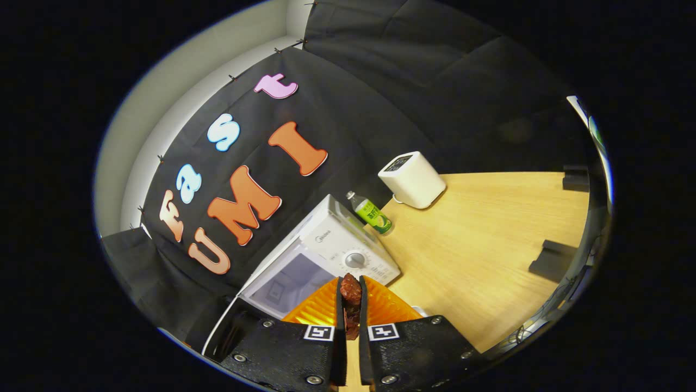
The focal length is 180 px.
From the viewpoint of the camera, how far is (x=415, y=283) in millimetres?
310

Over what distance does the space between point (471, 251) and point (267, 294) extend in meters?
0.586

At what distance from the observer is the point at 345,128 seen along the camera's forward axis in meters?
0.830

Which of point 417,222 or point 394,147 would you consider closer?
point 417,222

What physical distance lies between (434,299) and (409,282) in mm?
88

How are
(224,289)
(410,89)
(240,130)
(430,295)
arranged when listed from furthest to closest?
(224,289)
(240,130)
(410,89)
(430,295)

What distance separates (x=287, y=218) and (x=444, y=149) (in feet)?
3.144

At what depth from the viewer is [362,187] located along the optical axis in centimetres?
87.2

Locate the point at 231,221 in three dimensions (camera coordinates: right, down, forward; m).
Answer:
(-0.619, 0.128, 0.764)

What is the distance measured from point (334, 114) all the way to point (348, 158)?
0.288 m

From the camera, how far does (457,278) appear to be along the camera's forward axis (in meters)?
0.240

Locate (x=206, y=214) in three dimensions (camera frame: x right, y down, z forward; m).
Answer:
(-0.800, 0.094, 0.736)

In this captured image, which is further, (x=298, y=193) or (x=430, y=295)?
(x=298, y=193)

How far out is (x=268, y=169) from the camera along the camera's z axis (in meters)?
0.786

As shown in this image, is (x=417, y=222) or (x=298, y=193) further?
(x=298, y=193)

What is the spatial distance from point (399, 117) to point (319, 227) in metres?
0.855

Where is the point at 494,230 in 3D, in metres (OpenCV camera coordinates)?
(0.281, 0.066, 0.244)

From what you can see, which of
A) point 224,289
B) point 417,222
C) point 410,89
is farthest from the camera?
point 224,289

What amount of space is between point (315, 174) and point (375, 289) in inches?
30.59

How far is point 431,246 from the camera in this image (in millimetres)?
368

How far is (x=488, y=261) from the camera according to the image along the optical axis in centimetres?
21.0

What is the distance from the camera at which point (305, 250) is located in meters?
0.349

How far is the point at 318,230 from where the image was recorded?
0.317 metres
